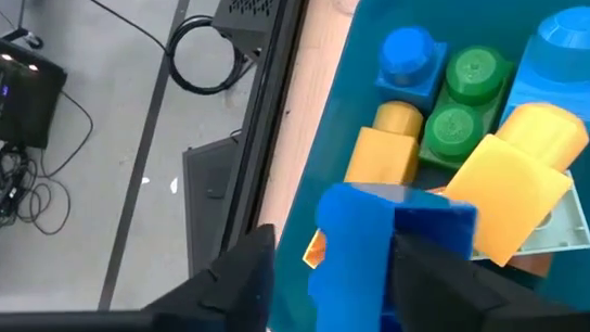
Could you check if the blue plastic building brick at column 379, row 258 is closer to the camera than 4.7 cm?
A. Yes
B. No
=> B
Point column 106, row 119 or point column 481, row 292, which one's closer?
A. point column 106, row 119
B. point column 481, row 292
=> B
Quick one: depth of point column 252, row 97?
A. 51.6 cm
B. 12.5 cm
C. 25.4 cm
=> C
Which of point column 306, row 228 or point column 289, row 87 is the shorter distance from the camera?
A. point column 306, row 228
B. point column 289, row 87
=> A
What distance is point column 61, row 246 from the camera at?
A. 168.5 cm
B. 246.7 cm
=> A
